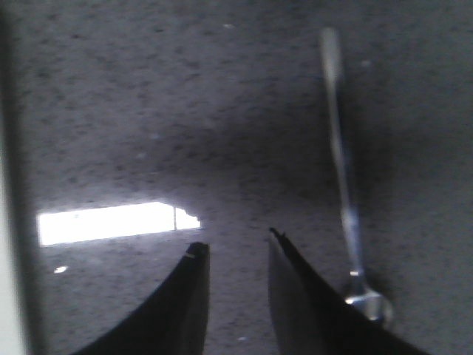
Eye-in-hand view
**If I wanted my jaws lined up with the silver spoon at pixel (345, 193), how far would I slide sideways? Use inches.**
Right: 2.3 inches.

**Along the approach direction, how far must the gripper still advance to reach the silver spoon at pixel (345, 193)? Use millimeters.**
86 millimeters.

